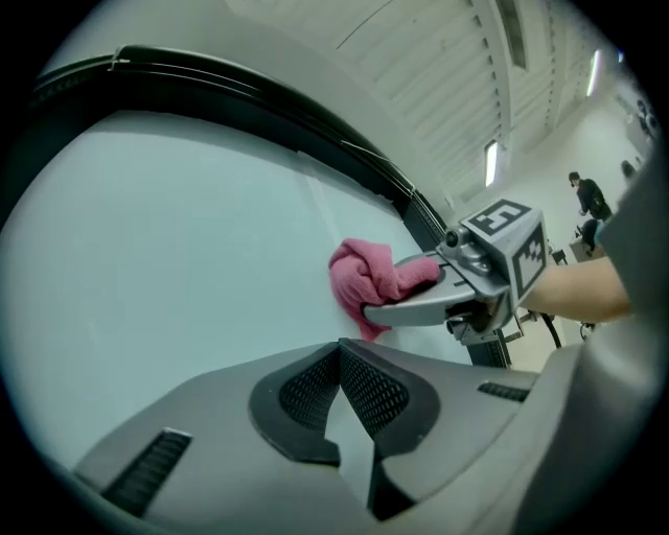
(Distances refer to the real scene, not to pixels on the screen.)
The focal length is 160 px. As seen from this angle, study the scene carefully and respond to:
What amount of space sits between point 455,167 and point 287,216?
3033 millimetres

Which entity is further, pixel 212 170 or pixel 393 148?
pixel 393 148

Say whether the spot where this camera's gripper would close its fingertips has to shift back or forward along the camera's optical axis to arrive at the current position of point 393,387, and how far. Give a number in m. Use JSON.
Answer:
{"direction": "back", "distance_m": 0.049}

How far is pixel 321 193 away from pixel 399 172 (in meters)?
0.352

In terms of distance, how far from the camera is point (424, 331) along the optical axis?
0.247 metres

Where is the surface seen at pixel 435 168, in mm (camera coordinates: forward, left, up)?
(1881, -1438, 1422)

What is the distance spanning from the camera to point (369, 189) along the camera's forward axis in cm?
48.6

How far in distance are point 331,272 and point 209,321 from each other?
0.397ft

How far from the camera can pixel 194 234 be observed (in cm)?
10.1

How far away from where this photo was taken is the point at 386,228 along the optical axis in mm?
383

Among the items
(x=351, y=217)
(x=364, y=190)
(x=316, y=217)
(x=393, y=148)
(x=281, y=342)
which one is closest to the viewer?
(x=281, y=342)

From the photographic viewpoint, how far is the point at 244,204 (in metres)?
0.148

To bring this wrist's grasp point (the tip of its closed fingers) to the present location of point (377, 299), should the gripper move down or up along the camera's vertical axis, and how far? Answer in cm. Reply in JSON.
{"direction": "up", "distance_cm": 2.2}

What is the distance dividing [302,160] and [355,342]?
0.351 meters

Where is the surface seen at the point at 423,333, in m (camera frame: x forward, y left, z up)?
(0.242, -0.151, -0.120)

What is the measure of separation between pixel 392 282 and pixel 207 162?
25.0 cm

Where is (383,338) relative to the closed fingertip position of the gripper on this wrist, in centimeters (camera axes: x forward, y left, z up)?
(6.5, -4.7, -3.4)

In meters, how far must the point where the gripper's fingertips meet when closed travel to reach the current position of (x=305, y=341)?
0.036

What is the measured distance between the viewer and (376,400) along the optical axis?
0.228 feet

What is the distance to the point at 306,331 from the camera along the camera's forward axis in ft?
0.408

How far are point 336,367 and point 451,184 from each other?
10.993ft

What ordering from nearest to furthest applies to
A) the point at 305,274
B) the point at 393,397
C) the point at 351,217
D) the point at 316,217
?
the point at 393,397
the point at 305,274
the point at 316,217
the point at 351,217

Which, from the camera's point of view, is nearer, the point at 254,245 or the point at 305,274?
the point at 254,245

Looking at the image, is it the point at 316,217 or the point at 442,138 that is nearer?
the point at 316,217

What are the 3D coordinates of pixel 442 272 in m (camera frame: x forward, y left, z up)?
(0.142, -0.106, -0.007)

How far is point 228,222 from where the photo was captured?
0.127 meters

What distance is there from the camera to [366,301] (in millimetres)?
145
